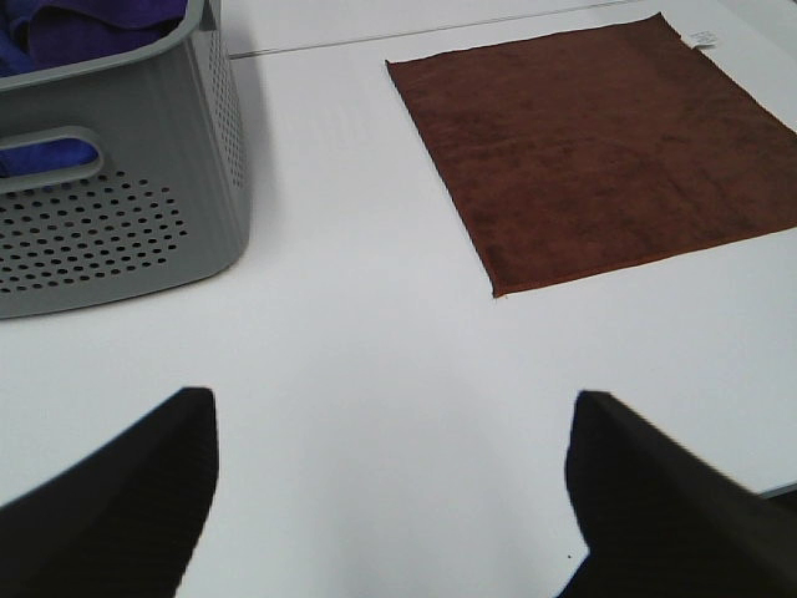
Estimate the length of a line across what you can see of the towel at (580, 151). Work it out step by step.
True size ≈ 32.8 cm
Endpoints: (444, 179), (770, 114)
Size in pixels = √((770 - 444)² + (179 - 114)²) = 332 px
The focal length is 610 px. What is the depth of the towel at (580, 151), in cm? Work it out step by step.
Distance from the camera = focal length · true size / size in pixels = 610 · 32.8 / 332 = 60.3 cm
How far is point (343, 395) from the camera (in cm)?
40.7
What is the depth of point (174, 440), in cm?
9.8
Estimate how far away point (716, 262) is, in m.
0.476
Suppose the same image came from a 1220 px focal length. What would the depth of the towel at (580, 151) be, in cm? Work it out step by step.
Distance from the camera = focal length · true size / size in pixels = 1220 · 32.8 / 332 = 120.5 cm
